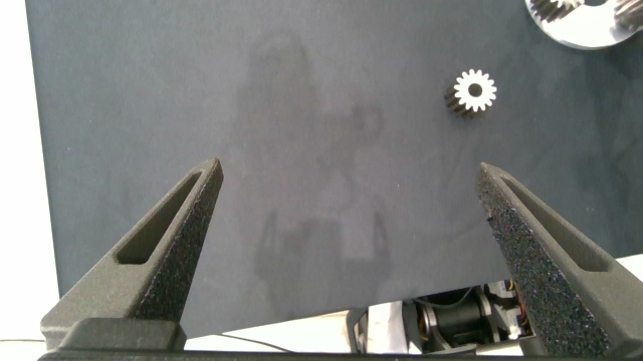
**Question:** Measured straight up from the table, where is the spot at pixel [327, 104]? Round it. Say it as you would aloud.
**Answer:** Zero centimetres.

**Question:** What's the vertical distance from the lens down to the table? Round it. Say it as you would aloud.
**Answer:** Thirty-four centimetres.

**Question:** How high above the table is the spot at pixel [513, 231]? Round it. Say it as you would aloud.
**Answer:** Twenty-four centimetres.

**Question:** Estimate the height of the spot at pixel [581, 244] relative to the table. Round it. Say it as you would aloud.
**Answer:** Twenty-five centimetres.

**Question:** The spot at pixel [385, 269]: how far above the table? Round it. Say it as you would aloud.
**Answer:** Zero centimetres.

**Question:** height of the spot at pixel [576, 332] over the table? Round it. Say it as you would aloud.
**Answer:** Twenty-six centimetres.

